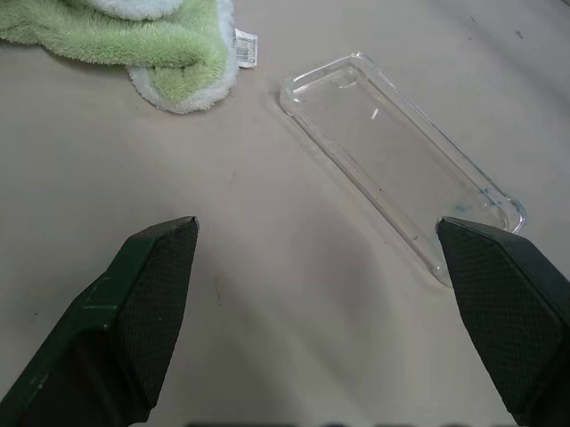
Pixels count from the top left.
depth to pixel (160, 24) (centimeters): 13
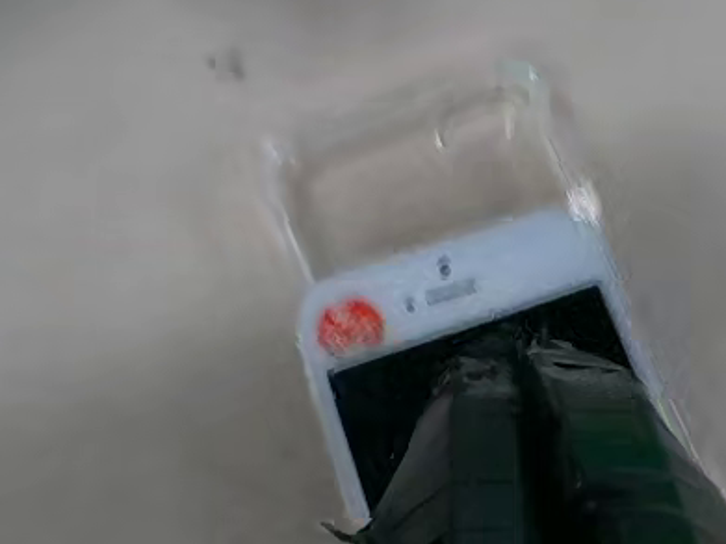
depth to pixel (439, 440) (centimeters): 7
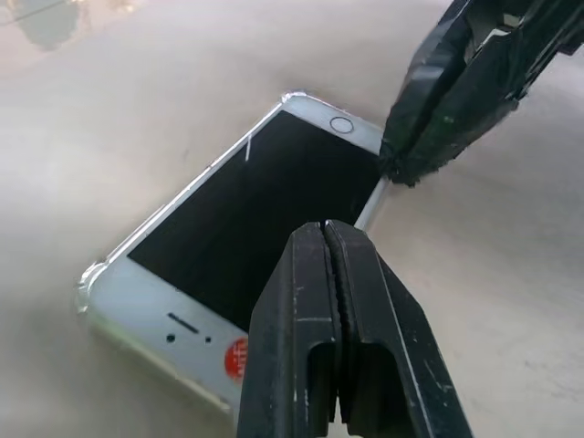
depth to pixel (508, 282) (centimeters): 12
